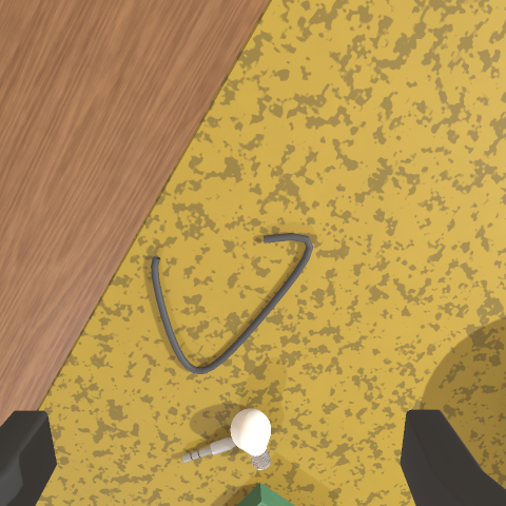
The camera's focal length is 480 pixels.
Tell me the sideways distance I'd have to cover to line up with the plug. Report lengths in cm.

left 3.3

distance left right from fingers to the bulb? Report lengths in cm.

right 0.5

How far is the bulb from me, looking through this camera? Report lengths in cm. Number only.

40.0

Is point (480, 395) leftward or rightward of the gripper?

right

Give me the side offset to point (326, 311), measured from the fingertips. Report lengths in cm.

right 6.8

